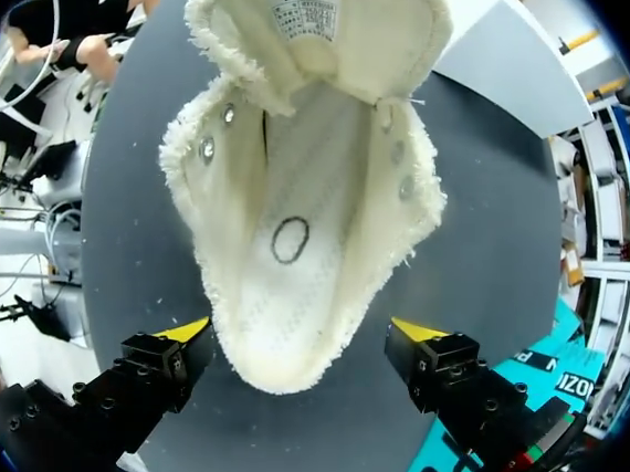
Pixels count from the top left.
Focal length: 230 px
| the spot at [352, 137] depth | 6.5 inches |
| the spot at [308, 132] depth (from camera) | 6.4 inches |
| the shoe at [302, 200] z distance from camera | 6.1 inches |
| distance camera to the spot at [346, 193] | 6.3 inches |
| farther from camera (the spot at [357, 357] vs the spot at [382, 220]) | The spot at [357, 357] |
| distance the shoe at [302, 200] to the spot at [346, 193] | 1.2 inches |
